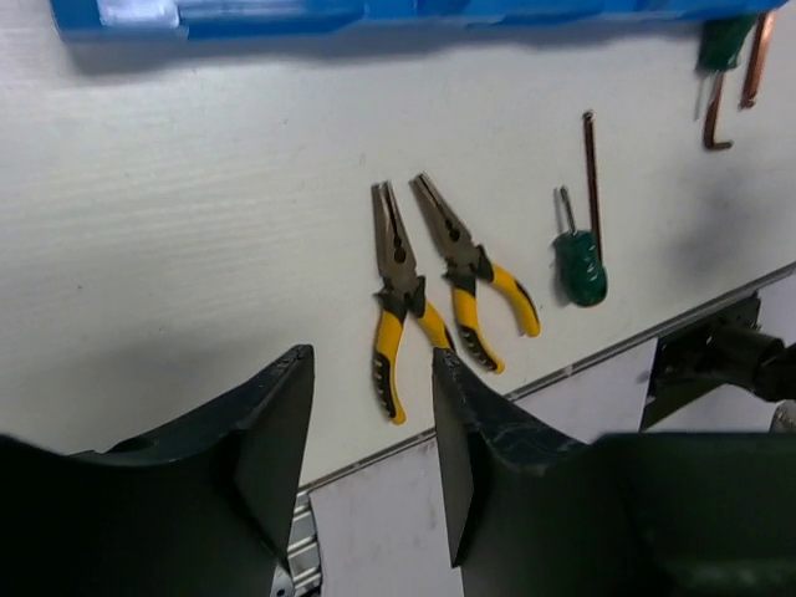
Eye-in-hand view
depth of the blue tray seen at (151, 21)
Answer in cm.
16.8

How far must I push the gripper forward so the fingertips line up with the screwdriver seen at (581, 273)? Answer in cm.
17.4

Which way must you shift to be aligned with the blue tray: left or right?
left

Am I to the right of the screwdriver seen at (581, 273), meaning I should slide left?
nope

